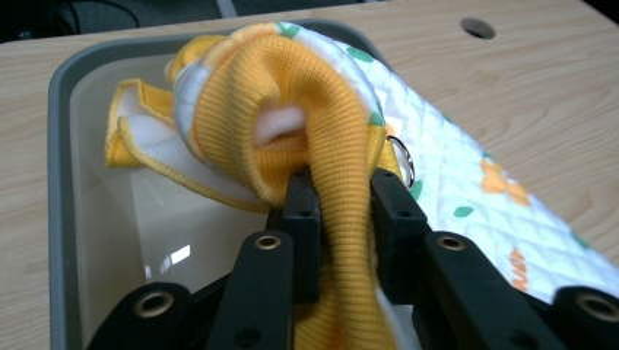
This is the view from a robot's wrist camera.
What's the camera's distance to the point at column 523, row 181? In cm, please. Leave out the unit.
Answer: 29.0
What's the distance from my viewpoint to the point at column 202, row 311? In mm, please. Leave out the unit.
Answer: 64
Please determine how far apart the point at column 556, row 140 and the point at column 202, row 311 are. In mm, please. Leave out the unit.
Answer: 388
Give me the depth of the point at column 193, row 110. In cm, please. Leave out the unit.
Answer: 9.2
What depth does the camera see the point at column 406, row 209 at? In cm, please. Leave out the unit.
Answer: 7.9
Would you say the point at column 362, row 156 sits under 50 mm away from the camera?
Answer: No
